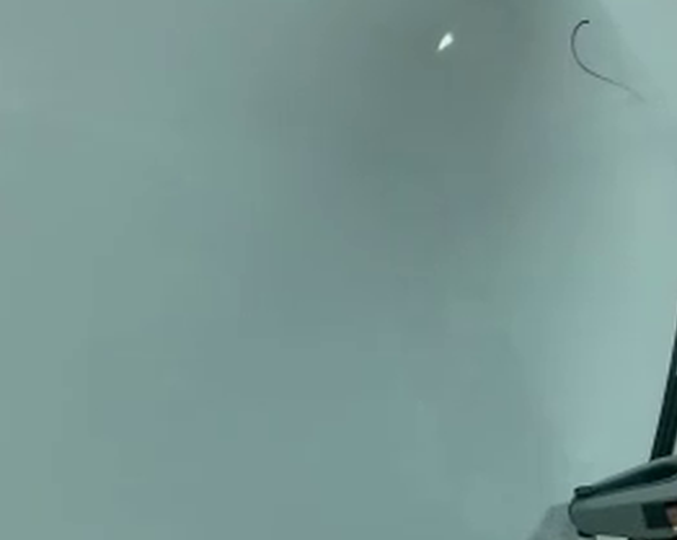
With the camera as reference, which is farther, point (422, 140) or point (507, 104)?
point (507, 104)

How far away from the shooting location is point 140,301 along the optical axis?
6.36 inches

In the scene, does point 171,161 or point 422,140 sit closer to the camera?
point 171,161

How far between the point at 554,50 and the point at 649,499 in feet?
1.114

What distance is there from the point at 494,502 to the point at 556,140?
0.889 ft

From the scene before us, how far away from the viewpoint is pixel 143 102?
0.557 feet

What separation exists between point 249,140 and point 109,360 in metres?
0.108

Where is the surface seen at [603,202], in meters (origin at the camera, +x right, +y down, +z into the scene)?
(0.214, -0.069, 0.288)

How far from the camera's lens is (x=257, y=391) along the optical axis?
174 mm

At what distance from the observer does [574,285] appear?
0.265 metres

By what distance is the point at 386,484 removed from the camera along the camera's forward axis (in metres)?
0.191

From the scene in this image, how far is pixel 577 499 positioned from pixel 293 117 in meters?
0.299

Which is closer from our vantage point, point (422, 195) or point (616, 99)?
point (422, 195)

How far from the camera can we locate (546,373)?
24.7 centimetres

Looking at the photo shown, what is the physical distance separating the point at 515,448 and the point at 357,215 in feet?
0.609

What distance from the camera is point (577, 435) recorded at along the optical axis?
258 millimetres

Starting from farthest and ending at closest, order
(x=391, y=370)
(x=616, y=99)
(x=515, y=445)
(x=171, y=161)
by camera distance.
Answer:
(x=616, y=99) > (x=515, y=445) > (x=391, y=370) > (x=171, y=161)

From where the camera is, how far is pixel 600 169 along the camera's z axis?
0.289 metres

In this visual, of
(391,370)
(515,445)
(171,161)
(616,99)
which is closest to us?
(171,161)

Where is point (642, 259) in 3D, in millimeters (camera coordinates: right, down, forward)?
(284, -28, 311)

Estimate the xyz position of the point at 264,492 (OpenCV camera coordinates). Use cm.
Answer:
(-4.0, 10.1, 16.8)

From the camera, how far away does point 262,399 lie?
174 millimetres

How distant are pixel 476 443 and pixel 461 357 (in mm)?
59
